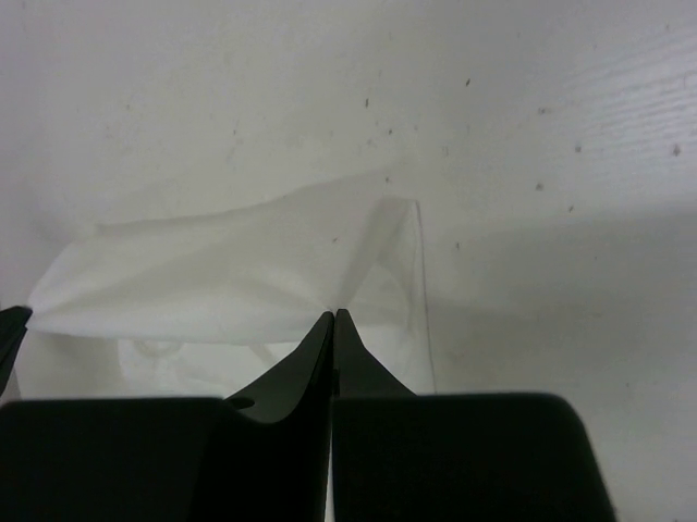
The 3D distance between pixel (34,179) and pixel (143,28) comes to 11.1 inches.
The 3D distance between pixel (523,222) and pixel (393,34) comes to 4.2 inches.
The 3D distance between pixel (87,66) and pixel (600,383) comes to 17.9 inches.
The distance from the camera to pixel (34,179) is 19.3 inches.
